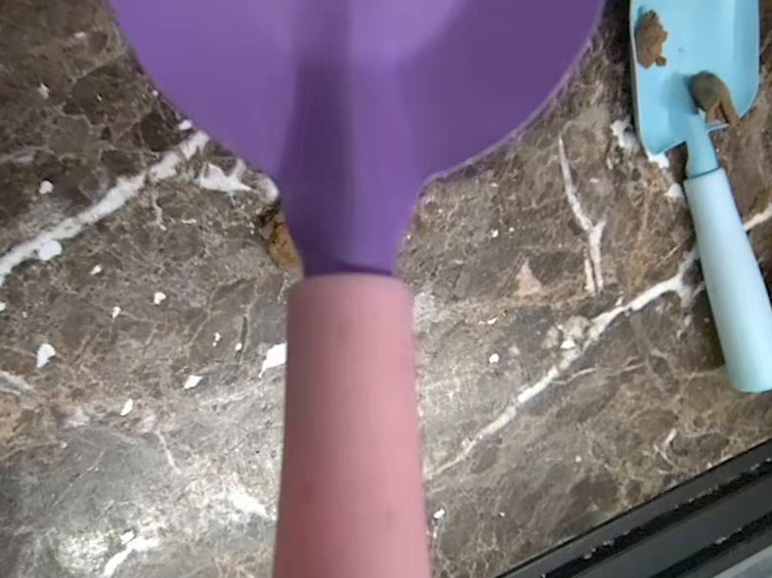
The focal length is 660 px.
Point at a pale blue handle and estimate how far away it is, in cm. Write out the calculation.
Location: (735, 280)
Endpoints: (699, 174), (764, 391)
Apparent size = √((764 − 699)² + (391 − 174)²) = 227 px
True size ≈ 10.2 cm
Distance = focal length × true size ÷ apparent size = 660 × 10.2 ÷ 227 = 29.7 cm
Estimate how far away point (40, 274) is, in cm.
23.8
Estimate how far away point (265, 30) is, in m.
0.091
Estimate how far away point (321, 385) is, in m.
0.082
